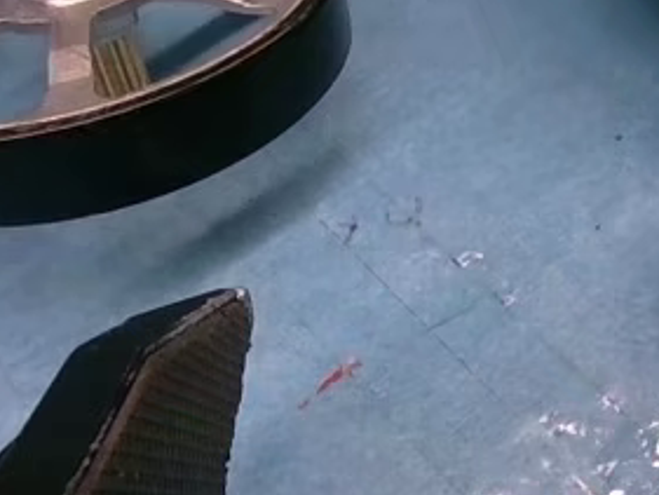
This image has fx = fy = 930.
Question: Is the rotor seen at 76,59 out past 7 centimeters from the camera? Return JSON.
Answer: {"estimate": true}

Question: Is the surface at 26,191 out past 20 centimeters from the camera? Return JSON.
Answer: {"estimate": false}

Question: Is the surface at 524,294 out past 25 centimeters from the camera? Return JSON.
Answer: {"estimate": false}

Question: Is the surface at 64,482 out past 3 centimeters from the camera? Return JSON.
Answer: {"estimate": true}

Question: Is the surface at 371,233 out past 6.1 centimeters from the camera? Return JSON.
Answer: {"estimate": true}

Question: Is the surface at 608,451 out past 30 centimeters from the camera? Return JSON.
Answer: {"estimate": false}

